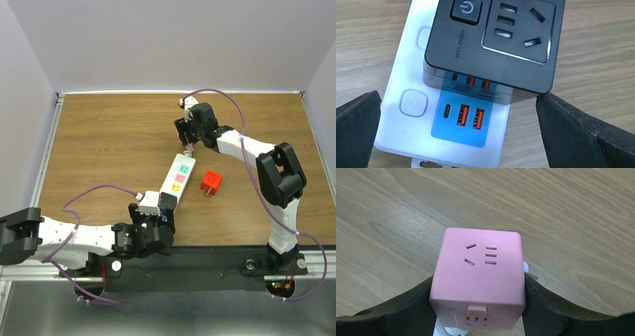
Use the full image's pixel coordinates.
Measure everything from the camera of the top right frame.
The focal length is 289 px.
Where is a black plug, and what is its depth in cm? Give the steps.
Location: (493, 30)
Edge pixels: (434, 15), (558, 45)
Apparent size = sqrt((558 - 434)^2 + (45 - 15)^2) = 128 px
True size ≈ 5.8 cm
Depth = focal length * true size / apparent size = 289 * 5.8 / 128 = 13.1 cm
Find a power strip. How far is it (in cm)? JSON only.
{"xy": [409, 107], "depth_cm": 17.1}
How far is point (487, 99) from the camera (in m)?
0.173
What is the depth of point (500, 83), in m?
0.125
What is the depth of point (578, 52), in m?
0.234
